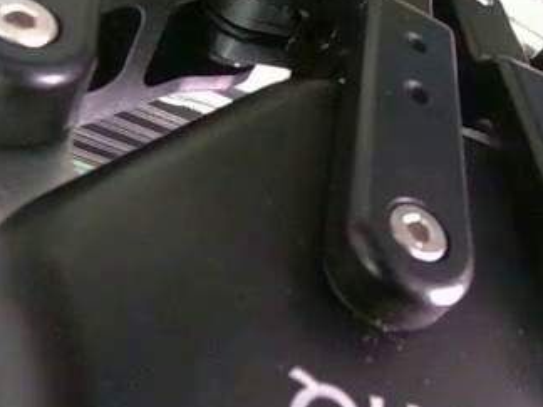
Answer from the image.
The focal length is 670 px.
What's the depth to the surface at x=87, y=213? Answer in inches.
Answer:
Estimated at 2.7 in.
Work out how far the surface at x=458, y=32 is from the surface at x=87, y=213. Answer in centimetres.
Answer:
Just about 8.0 cm.
